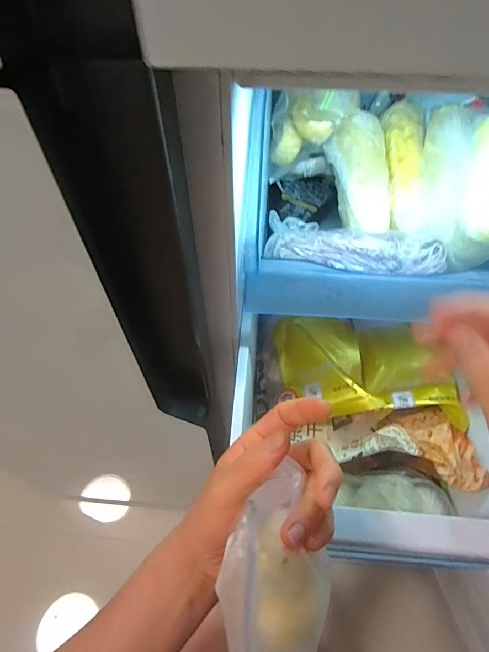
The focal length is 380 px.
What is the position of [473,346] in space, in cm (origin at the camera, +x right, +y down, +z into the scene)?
(14.0, 1.2, 23.5)

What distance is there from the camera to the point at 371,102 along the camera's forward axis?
56.1cm

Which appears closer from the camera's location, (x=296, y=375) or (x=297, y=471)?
(x=297, y=471)

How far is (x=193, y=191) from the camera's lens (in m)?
0.272

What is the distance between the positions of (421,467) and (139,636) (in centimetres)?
37.1

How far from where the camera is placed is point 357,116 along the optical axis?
0.430 metres

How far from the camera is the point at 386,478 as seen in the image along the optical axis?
1.451ft

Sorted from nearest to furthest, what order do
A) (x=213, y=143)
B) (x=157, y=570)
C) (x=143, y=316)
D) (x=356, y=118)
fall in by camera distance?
1. (x=213, y=143)
2. (x=157, y=570)
3. (x=143, y=316)
4. (x=356, y=118)

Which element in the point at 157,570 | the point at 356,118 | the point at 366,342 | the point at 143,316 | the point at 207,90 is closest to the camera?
the point at 207,90

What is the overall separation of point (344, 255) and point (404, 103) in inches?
8.79

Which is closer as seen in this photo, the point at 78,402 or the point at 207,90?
the point at 207,90

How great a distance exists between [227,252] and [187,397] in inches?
7.12

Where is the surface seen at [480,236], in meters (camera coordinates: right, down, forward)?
(0.220, -0.084, 0.359)

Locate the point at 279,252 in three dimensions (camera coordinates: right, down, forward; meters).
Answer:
(0.035, -0.075, 0.389)

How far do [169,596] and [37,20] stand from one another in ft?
1.110

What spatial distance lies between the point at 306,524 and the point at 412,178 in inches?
14.81

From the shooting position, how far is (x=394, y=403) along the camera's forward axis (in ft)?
1.465

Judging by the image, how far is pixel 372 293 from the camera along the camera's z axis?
0.375 m

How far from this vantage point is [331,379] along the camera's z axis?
0.459 meters

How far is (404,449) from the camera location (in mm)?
437

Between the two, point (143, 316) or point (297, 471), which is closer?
point (297, 471)

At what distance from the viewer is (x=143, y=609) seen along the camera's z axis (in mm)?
273

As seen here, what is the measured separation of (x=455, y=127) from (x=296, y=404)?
1.117 ft
